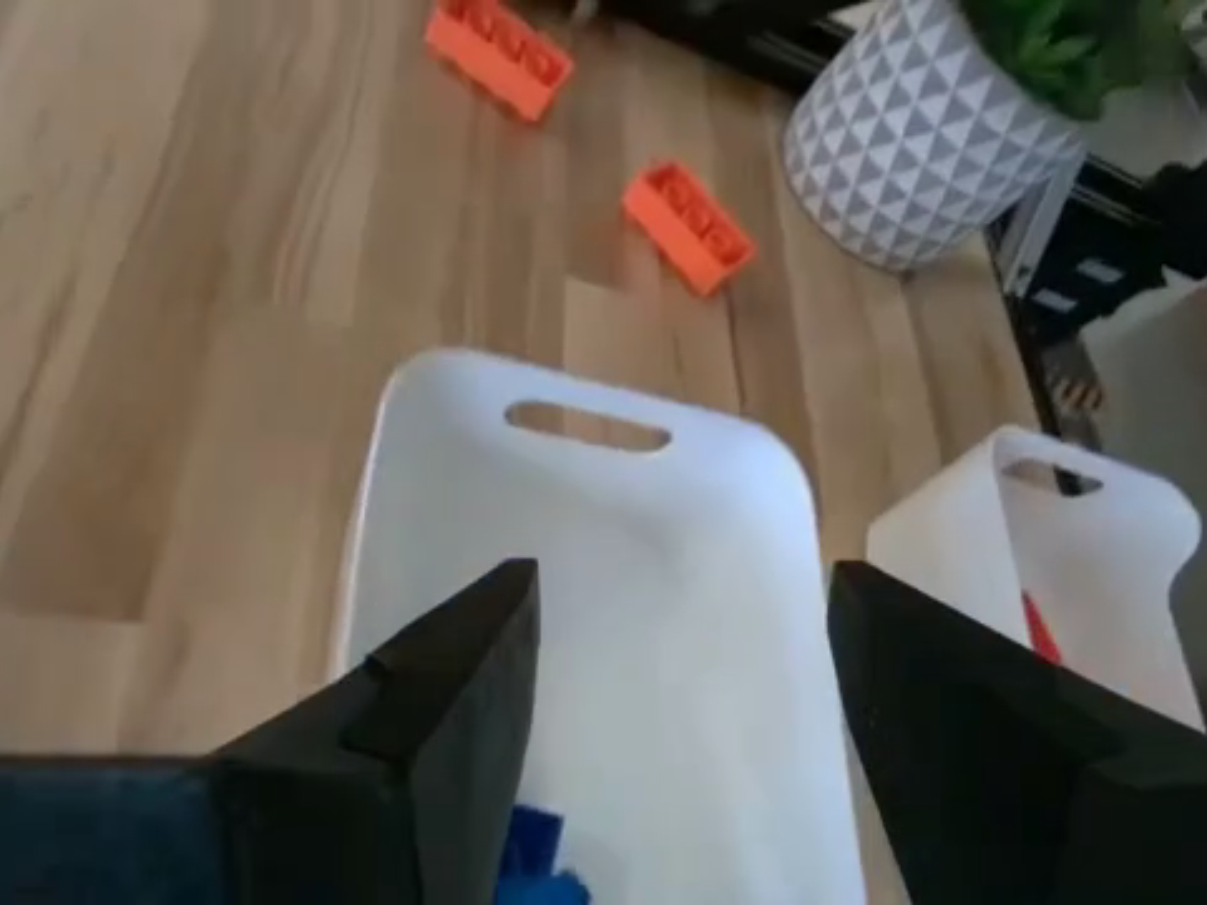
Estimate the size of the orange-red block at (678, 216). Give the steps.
Physical size: about 6.3 cm
Opposite edges: (642, 177), (730, 274)
Size in the image = sqrt((730 - 642)^2 + (274 - 177)^2) = 131 px
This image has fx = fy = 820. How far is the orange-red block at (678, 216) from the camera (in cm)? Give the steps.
Distance = focal length * physical size / size in the image = 820 * 6.3 / 131 = 39.4 cm
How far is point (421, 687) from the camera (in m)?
0.07
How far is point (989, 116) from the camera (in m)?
0.40
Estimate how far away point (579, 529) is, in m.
0.31
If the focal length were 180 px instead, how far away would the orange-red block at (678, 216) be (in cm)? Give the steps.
Distance = focal length * physical size / size in the image = 180 * 6.3 / 131 = 8.7 cm
